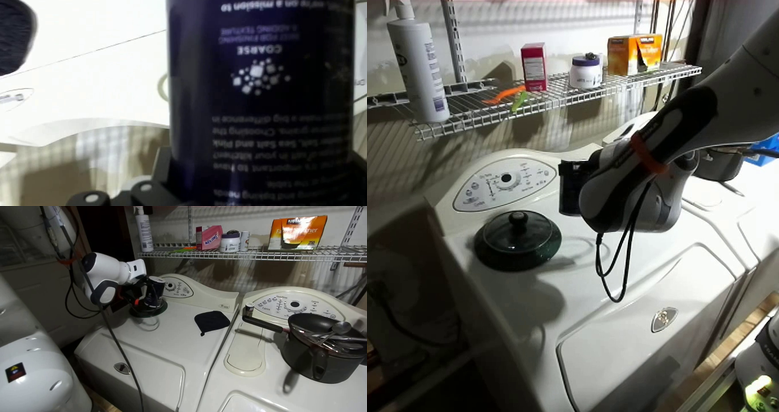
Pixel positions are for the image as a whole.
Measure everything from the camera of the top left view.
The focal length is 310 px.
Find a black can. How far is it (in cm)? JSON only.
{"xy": [262, 90], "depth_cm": 10.4}
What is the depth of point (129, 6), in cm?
33.5
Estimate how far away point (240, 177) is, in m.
0.107
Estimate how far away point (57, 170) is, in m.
0.807
